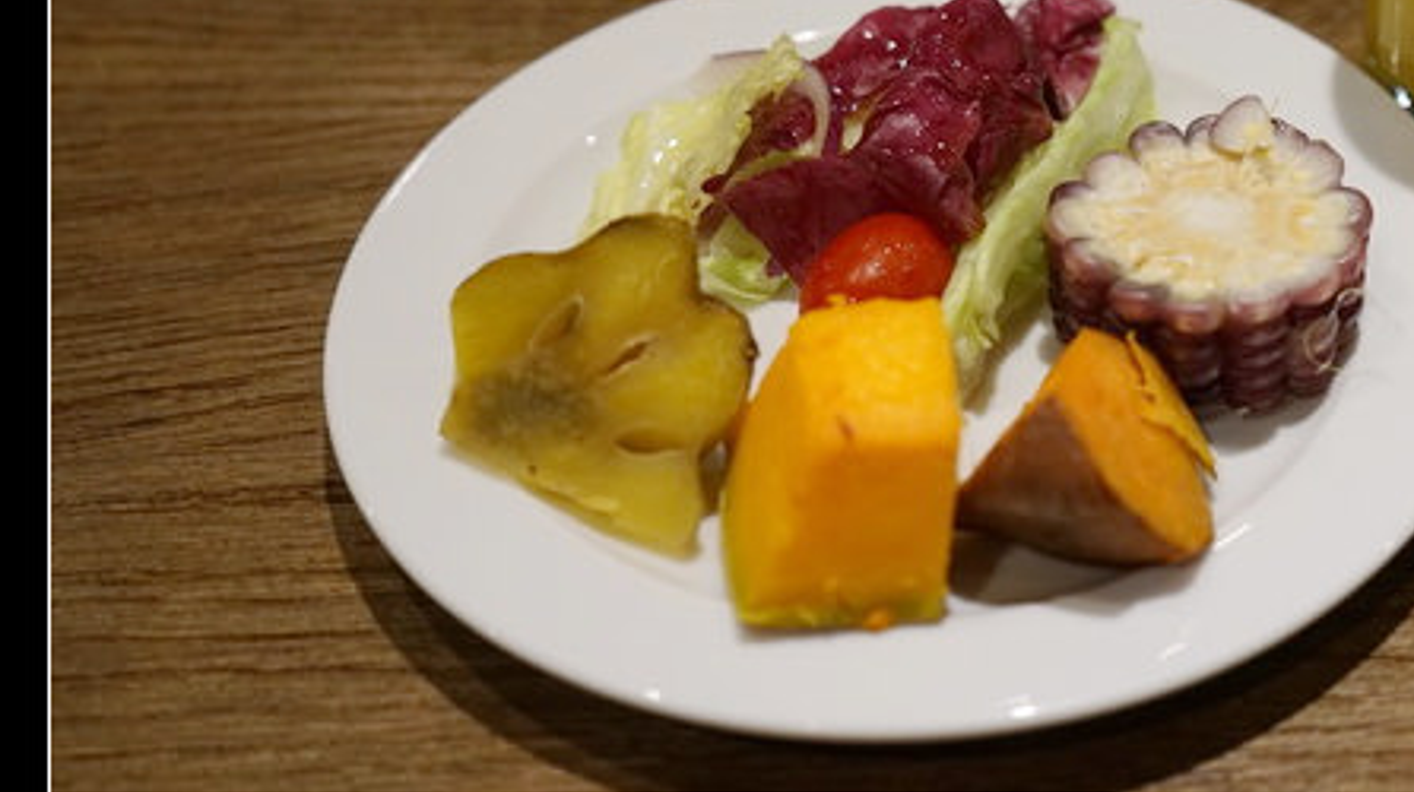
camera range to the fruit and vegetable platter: 44.4 centimetres.
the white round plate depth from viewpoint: 44.6 centimetres.
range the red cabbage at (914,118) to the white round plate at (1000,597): 9.4 centimetres.
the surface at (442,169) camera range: 51.6 centimetres.
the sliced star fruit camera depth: 45.5 centimetres.
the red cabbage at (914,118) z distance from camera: 50.4 centimetres.
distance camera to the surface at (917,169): 49.9 centimetres.
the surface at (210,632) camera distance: 46.0 centimetres.
